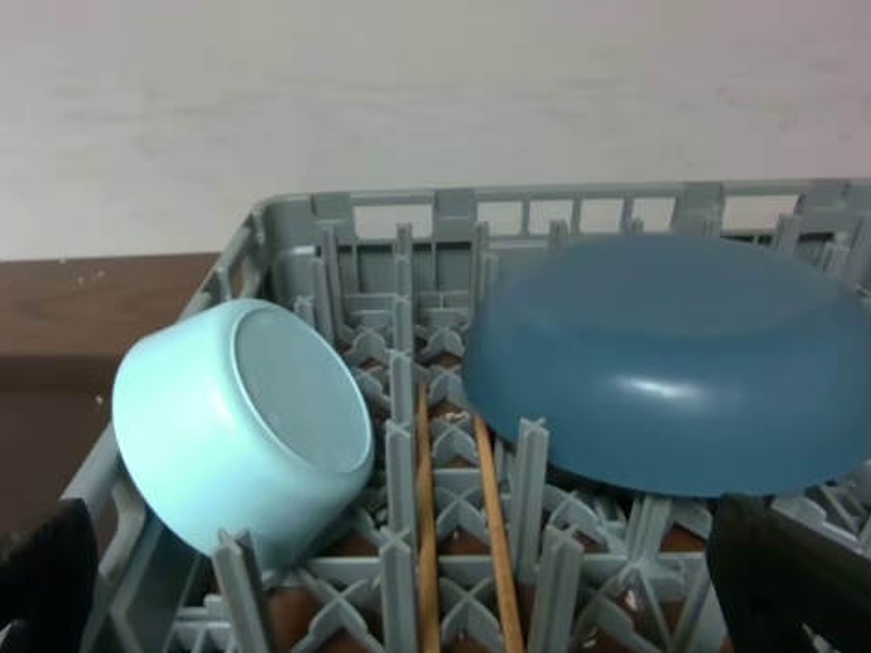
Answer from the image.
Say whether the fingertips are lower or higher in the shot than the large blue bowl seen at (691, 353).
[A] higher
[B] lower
[B]
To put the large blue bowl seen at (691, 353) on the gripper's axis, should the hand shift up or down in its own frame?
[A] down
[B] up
[A]
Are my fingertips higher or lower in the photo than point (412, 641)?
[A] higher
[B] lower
[A]
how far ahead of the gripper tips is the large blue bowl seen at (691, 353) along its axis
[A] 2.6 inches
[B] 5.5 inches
[B]
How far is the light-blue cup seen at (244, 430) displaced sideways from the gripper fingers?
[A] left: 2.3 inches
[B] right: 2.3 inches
[A]
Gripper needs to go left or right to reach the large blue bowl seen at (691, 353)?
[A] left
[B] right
[B]
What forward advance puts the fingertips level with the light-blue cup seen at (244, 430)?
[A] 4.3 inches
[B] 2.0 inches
[A]
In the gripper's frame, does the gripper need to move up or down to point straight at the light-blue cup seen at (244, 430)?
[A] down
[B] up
[A]
